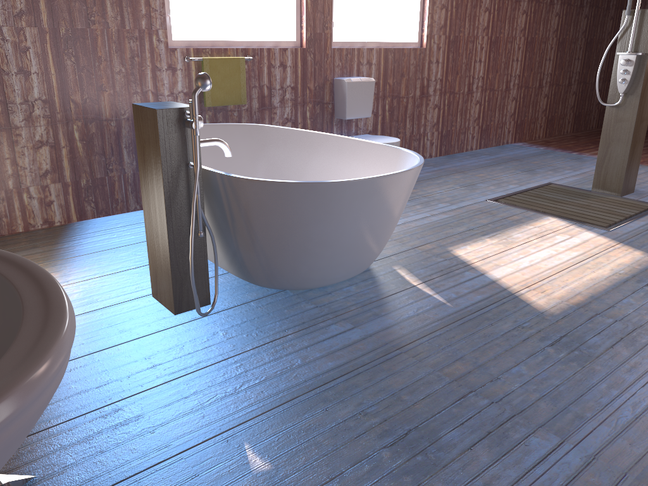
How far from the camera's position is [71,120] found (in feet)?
12.5

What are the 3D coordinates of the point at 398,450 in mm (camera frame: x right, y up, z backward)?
(239, -662, -1792)

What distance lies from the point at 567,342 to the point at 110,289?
2.23 metres

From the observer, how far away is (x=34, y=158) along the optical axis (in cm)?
372

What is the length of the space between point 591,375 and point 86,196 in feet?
11.1

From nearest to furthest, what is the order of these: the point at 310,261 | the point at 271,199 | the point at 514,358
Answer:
the point at 514,358 < the point at 271,199 < the point at 310,261

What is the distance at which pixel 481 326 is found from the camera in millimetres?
2579

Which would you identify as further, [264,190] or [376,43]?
[376,43]

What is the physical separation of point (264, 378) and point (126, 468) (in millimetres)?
609

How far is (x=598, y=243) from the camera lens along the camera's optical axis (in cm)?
365

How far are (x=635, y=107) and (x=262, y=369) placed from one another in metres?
3.92

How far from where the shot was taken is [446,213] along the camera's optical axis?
4.26 metres

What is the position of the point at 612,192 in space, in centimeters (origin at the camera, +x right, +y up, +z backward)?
(247, 44, -481)

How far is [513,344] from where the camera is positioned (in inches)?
95.4

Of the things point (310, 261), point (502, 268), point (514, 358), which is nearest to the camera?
point (514, 358)

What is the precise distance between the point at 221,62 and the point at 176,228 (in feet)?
7.13

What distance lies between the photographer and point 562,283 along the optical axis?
120 inches

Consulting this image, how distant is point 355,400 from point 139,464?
0.76 metres

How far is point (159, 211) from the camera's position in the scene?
2.53m

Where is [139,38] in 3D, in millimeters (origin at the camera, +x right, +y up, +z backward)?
(-1293, 1435, -3934)

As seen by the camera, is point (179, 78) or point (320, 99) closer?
point (179, 78)

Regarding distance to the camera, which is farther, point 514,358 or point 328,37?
point 328,37

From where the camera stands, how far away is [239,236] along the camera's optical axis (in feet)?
8.90
